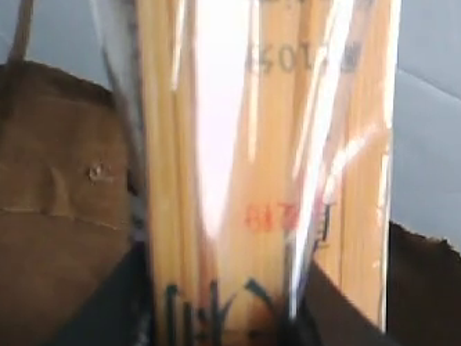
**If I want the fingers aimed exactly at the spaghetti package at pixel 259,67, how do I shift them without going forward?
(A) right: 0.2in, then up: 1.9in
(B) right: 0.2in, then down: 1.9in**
A

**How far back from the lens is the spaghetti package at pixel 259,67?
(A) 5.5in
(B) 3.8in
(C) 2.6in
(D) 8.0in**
B

